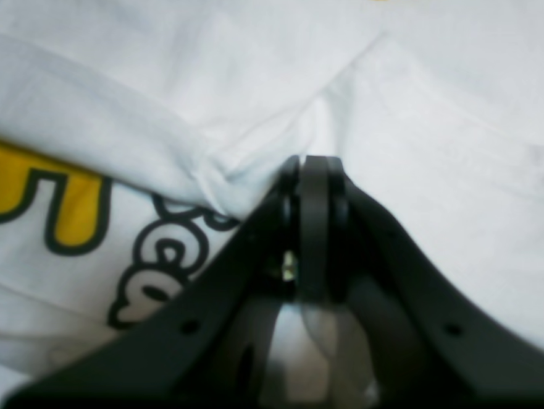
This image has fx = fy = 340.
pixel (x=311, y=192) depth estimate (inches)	3.6
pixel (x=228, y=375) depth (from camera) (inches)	2.6
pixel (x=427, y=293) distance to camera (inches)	2.4
